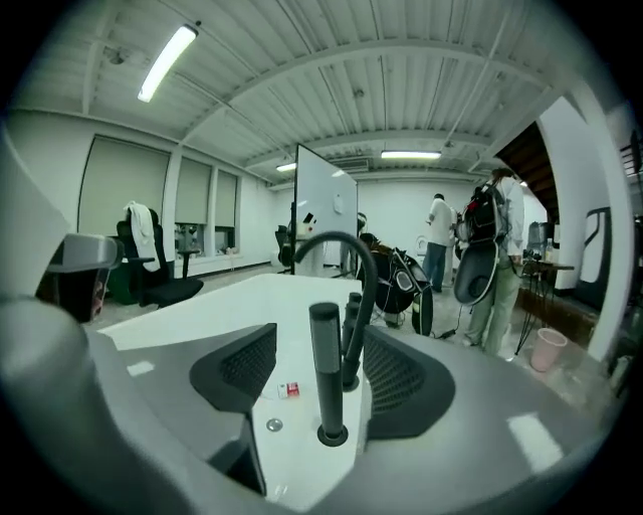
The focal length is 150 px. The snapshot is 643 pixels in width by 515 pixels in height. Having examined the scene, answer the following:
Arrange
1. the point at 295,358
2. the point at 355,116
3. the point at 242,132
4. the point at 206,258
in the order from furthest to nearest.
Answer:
the point at 206,258, the point at 242,132, the point at 355,116, the point at 295,358

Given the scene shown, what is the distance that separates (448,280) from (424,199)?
6.591ft

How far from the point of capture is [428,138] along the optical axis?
190.6cm

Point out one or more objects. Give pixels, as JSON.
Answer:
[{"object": "pink bin", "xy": [548, 349]}, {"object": "curved black faucet", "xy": [369, 277]}]

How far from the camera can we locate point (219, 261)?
3.116 meters

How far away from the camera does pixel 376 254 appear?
1307 mm

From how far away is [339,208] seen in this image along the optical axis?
5.453 feet

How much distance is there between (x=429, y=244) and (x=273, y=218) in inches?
166.14

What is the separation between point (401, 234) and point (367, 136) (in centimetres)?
235.7

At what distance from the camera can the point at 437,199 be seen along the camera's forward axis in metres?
2.096

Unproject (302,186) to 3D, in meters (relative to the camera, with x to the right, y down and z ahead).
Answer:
(-0.140, -0.565, 1.225)

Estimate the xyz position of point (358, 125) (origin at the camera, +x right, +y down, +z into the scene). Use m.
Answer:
(0.667, -2.201, 2.114)

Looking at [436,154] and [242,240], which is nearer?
[436,154]

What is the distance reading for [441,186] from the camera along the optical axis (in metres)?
2.982

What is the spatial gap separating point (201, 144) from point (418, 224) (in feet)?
16.945

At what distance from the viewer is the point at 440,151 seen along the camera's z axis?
201.5 centimetres

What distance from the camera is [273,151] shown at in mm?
2978

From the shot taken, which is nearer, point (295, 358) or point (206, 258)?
point (295, 358)
